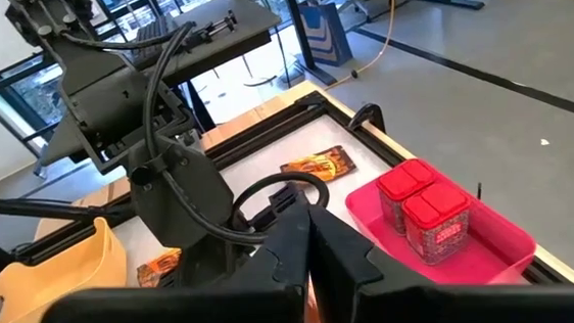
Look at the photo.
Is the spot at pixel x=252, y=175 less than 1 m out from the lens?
Yes.
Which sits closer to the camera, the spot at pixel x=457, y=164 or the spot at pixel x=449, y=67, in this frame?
spot at pixel x=457, y=164
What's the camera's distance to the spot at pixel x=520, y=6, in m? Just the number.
2.63
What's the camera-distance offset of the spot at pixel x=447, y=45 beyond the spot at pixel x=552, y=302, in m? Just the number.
2.50
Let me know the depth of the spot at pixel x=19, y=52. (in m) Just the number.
2.55
